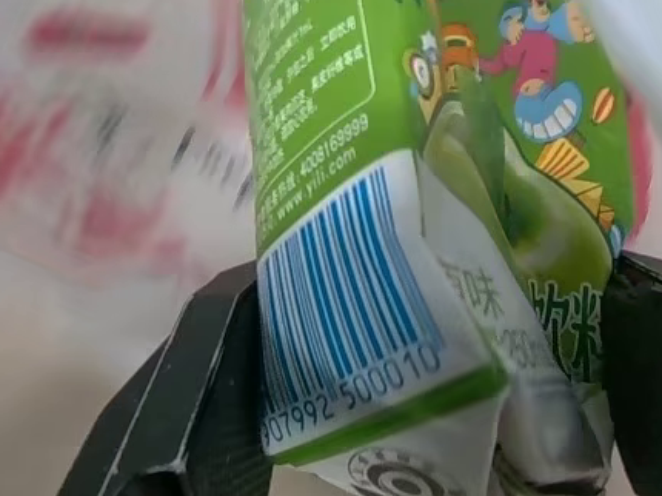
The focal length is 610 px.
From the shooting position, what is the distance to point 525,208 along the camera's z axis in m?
0.085

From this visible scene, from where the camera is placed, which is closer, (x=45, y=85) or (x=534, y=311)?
(x=534, y=311)

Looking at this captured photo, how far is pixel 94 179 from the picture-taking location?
0.175 metres

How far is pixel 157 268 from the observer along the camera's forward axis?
0.162 metres

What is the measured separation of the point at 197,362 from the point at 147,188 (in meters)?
0.115

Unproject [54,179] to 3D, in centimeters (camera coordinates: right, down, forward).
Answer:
(-7.7, -1.9, 17.5)

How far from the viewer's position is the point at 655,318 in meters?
0.074

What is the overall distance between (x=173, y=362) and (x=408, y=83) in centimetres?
4.2

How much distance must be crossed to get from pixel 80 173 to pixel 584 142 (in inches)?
5.46

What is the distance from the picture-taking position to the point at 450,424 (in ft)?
0.212

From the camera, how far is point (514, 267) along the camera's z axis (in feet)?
0.250

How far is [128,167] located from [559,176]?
12.9 cm

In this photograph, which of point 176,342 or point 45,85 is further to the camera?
point 45,85

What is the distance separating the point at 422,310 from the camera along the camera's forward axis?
2.51 inches

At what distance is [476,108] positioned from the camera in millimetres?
81

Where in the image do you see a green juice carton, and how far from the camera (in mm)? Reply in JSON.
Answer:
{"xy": [408, 164], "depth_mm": 67}

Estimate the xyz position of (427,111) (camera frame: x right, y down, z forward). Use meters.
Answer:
(0.012, -0.016, 0.071)
